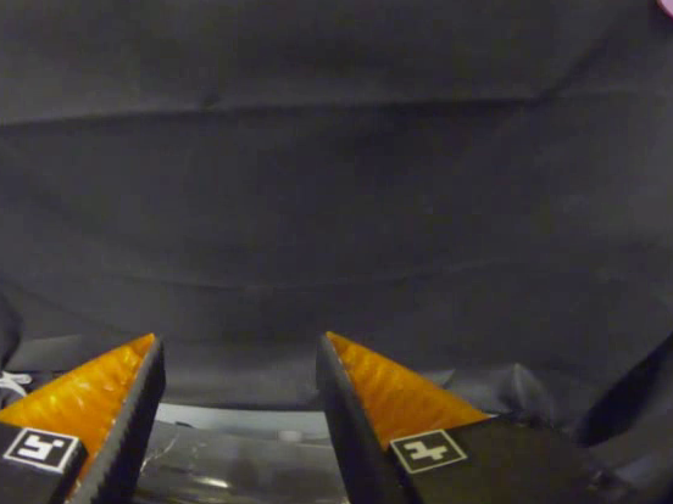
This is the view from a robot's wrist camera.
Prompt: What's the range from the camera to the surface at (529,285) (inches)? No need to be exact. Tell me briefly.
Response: Roughly 22 inches.

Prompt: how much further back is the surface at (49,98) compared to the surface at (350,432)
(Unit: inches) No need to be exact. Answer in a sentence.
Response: The surface at (49,98) is farther by 7 inches.

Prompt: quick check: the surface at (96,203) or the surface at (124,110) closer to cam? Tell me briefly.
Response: The surface at (124,110), I think.

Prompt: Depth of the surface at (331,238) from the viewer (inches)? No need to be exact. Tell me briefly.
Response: About 17 inches from the camera.

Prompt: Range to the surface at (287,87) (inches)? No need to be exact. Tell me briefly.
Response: 11 inches.

